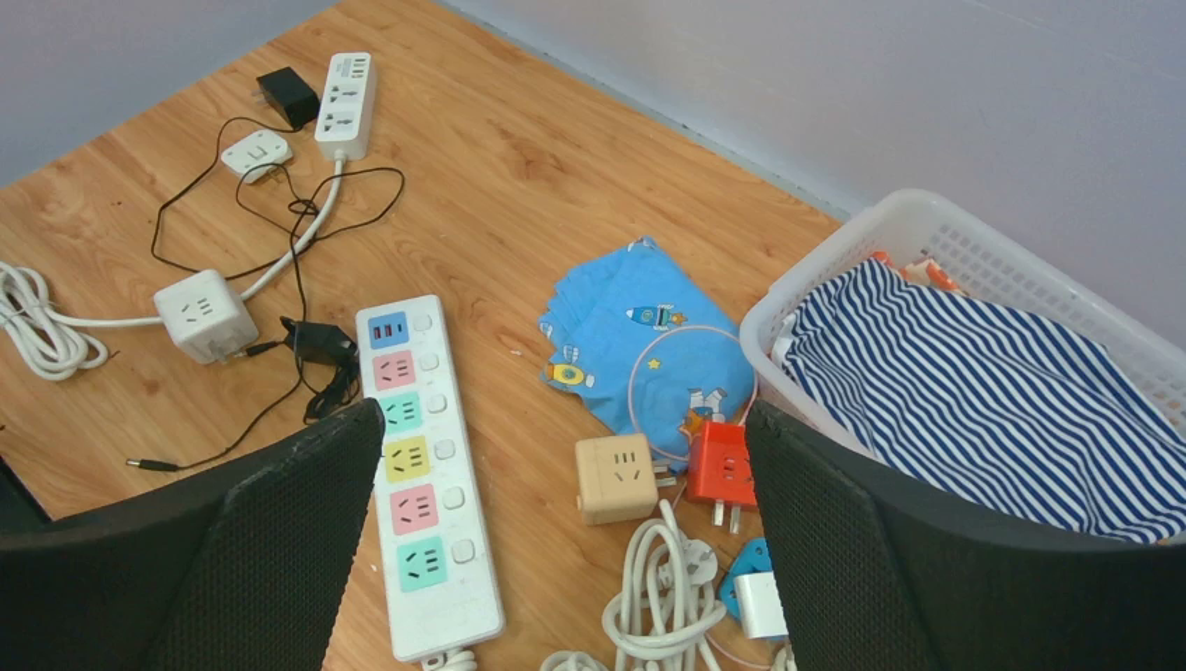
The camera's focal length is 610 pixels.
Question: I'd like to know which is nearer the camera: the plug at (718,457) or the power strip at (351,80).
Answer: the plug

Question: From this photo, how wide is the power strip at (351,80)?
Answer: 0.057 m

Question: distance from camera to the small black adapter at (290,97)?
Answer: 0.705 m

